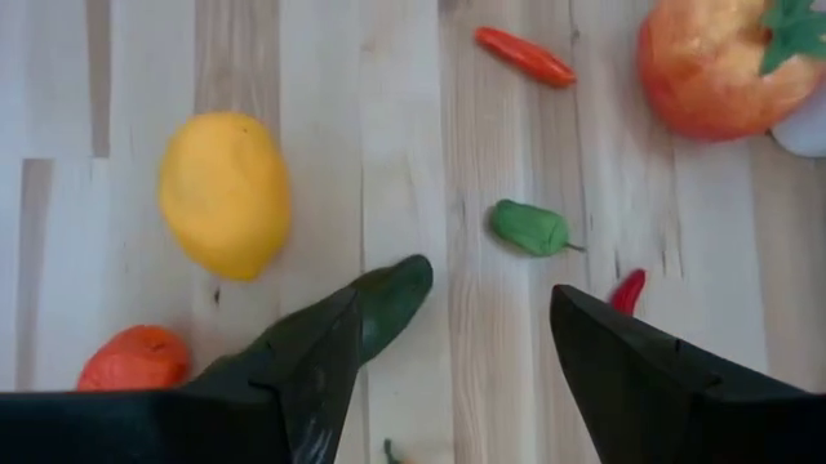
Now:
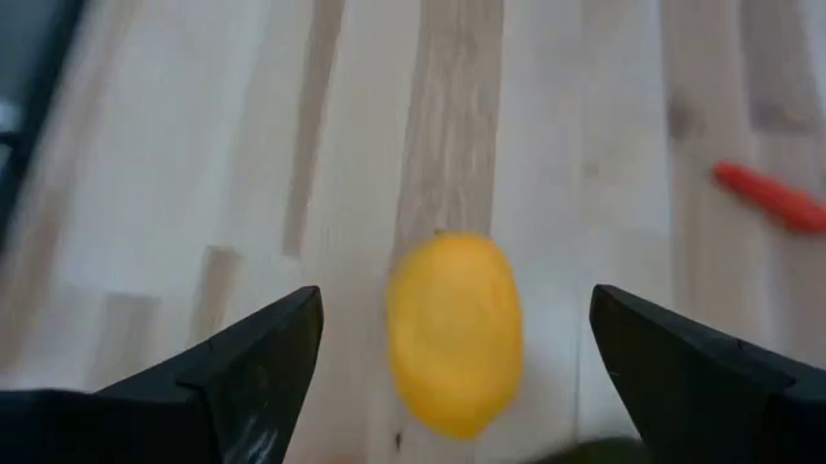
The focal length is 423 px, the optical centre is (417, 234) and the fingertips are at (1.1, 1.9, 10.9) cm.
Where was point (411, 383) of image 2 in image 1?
[181, 238]
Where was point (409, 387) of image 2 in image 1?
[182, 241]
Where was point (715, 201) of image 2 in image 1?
[479, 60]
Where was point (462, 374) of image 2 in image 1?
[216, 222]
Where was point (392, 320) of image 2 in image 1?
[161, 189]
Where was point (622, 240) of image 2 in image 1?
[397, 105]
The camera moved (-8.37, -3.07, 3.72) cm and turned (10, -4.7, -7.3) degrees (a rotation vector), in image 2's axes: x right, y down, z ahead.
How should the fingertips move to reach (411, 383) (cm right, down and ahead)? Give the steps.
Same point in image 1: (181, 238)
Lens distortion: small
With the camera's turn undone = (181, 238) rotated by (-10, 4.7, 7.3) degrees = (219, 284)
Parallax in x = 219 - 411 = -192 px
Pixels from centre = 219 - 417 = -198 px
Depth = (focal length * move right - pixels from centre * move ahead) / parallax = (423 * (-8.37) - (-198) * 3.72) / (-192) = (-3540.51 - (-736.56)) / (-192) = -2803.95 / (-192) = 14.6 cm
Right of the camera = (x - centre x) * depth / focal length = (411 - 417) * 14.6 / 423 = -0.2 cm
Down from the camera = (y - centre y) * depth / focal length = (383 - 234) * 14.6 / 423 = 5.1 cm
Offset = (right, down, depth) - fingertips = (-0.2, 5.1, 14.6) - (1.1, 1.9, 10.9) = (-1.3, 3.2, 3.7) cm
Is that point where the fingertips would close? no
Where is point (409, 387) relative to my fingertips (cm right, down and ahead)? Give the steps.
Same point in image 1: (182, 241)
Lens distortion: small
With the camera's turn undone = (182, 241) rotated by (-10, 4.7, 7.3) degrees = (219, 287)
Parallax in x = 219 - 409 = -190 px
Pixels from centre = 219 - 417 = -198 px
Depth = (focal length * move right - pixels from centre * move ahead) / parallax = (423 * (-8.37) - (-198) * 3.72) / (-190) = (-3540.51 - (-736.56)) / (-190) = -2803.95 / (-190) = 14.8 cm
Right of the camera = (x - centre x) * depth / focal length = (409 - 417) * 14.8 / 423 = -0.3 cm
Down from the camera = (y - centre y) * depth / focal length = (387 - 234) * 14.8 / 423 = 5.4 cm
Offset = (right, down, depth) - fingertips = (-0.3, 5.4, 14.8) - (1.1, 1.9, 10.9) = (-1.4, 3.5, 3.9) cm
Is that point where the fingertips would close? no
